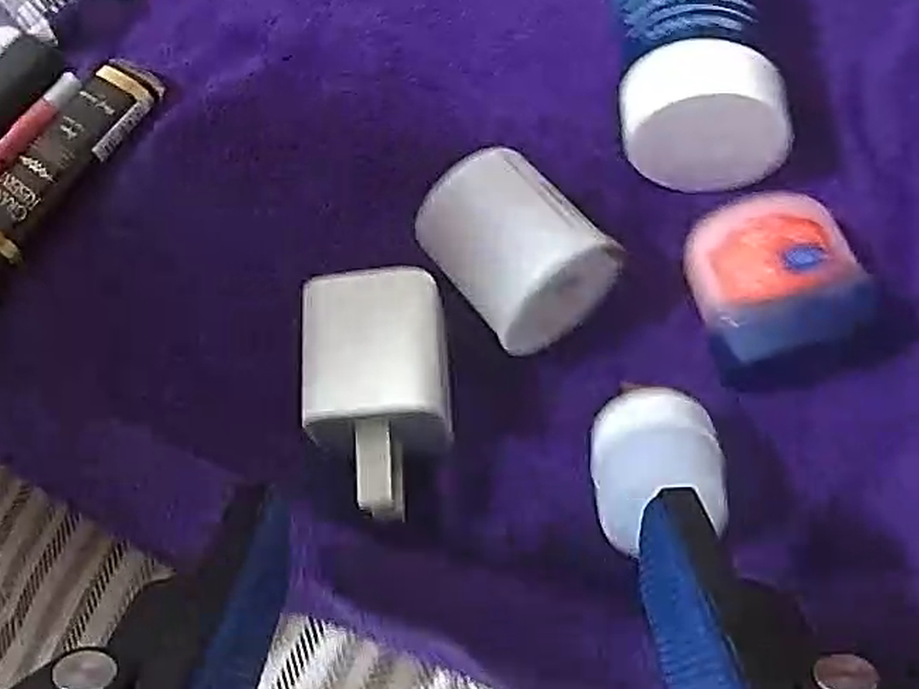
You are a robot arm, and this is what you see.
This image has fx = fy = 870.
<question>To bring the small white cap near (655,444) horizontally closer to the white charger plug, is moving it leftward in the image the wrong way?</question>
<answer>No</answer>
<question>Which way does the small white cap near (655,444) travel if it's shoved outward, away from the photo's middle, right or left?</question>
<answer>Right</answer>
<question>To keep a tool well away from the white cylinder near (514,246), on which side of the white charger plug should it wait, left or right in the image?</question>
<answer>Left</answer>
<question>Cropping away the lower part of the picture bit by bit, which of the white cylinder near (514,246) or the small white cap near (655,444) is the last to remain?</question>
<answer>The white cylinder</answer>
